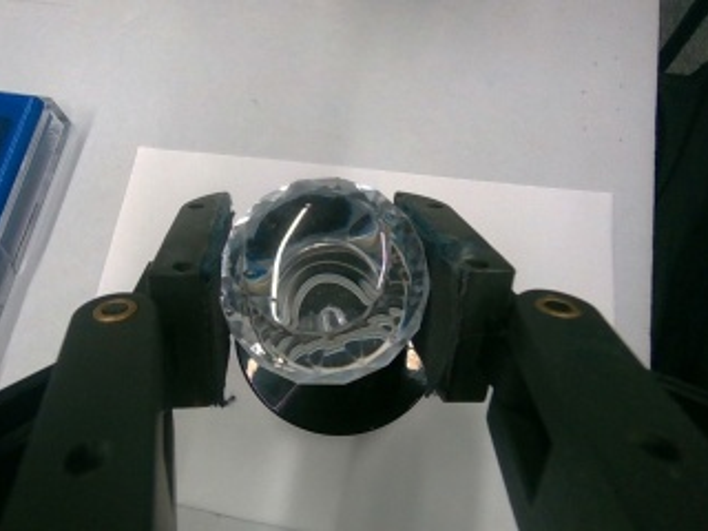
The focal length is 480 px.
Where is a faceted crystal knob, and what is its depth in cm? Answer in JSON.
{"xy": [324, 268], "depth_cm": 10.1}
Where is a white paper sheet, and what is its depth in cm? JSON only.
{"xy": [405, 476], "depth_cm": 12.4}
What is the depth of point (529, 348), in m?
0.071
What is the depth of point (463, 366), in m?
0.087
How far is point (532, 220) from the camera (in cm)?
14.0
